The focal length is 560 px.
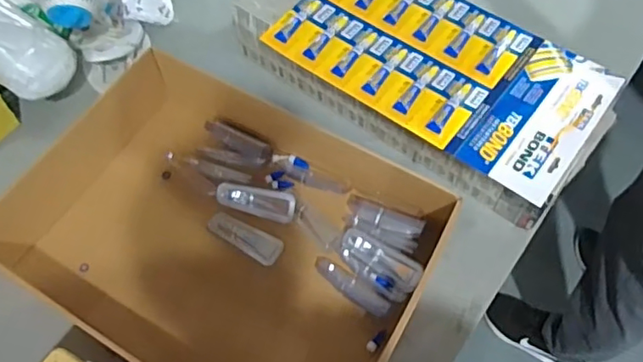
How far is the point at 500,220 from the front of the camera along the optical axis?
2.427 ft

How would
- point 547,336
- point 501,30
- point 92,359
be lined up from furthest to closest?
1. point 547,336
2. point 501,30
3. point 92,359

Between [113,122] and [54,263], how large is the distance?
0.662ft

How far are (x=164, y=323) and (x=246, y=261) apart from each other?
0.415 feet

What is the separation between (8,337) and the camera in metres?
0.68

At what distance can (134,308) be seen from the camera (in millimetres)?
709

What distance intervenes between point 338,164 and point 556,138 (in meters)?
0.28

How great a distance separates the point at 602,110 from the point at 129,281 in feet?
2.08

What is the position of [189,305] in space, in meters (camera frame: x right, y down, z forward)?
(-0.168, 0.158, 0.713)

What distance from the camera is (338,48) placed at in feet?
2.45

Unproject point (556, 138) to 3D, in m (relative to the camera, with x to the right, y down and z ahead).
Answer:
(0.280, -0.051, 0.669)

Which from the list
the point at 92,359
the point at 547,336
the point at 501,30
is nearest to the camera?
the point at 92,359

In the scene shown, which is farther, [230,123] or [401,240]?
[230,123]

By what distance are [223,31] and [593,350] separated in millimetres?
937

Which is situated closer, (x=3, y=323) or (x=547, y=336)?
(x=3, y=323)

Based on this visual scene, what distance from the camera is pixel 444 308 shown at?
2.247ft

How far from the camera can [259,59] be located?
875mm

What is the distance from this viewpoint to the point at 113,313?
703 mm

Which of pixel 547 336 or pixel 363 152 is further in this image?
pixel 547 336

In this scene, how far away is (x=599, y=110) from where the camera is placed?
2.249 ft

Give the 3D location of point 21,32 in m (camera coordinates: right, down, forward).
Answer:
(-0.407, -0.201, 0.759)

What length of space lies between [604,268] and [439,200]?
460 millimetres

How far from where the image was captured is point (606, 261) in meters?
0.96
